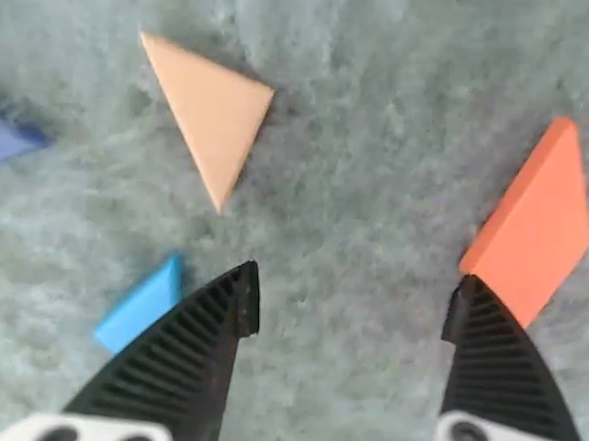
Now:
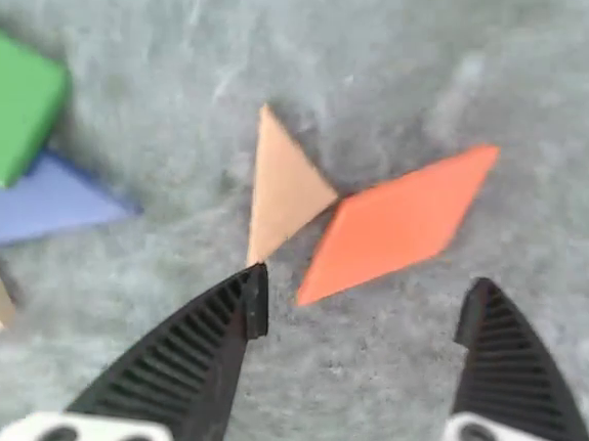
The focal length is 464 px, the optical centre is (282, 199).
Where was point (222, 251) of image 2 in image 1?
[156, 179]
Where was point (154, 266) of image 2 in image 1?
[80, 203]
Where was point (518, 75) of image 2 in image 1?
out of view
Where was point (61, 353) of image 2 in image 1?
[4, 305]
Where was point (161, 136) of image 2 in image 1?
[55, 49]
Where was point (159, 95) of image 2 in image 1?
out of view
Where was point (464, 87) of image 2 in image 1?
out of view
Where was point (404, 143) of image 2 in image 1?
[346, 24]
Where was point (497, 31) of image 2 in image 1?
out of view
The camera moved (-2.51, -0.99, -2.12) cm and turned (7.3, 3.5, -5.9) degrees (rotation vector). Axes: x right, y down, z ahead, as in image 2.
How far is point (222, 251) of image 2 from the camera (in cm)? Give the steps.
Same point in image 1: (156, 179)
Lens distortion: small
Corrected for the turn = (156, 179) rotated by (-7.3, -3.5, 5.9) degrees = (125, 224)
Disparity in x = 125 − 222 = -97 px
Pixels from centre = 125 − 282 = -157 px
Depth = (focal length × move right − pixels from centre × move ahead) / disparity = (464 × (-2.51) − (-157) × (-2.12)) / (-97) = (-1164.64 − 332.84) / (-97) = -1497.48 / (-97) = 15.4 cm
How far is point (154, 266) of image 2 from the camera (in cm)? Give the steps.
Same point in image 1: (80, 203)
Lens distortion: small
Corrected for the turn = (80, 203) rotated by (-7.3, -3.5, 5.9) degrees = (41, 240)
Disparity in x = 41 − 154 = -113 px
Pixels from centre = 41 − 282 = -241 px
Depth = (focal length × move right − pixels from centre × move ahead) / disparity = (464 × (-2.51) − (-241) × (-2.12)) / (-113) = (-1164.64 − 510.92) / (-113) = -1675.56 / (-113) = 14.8 cm
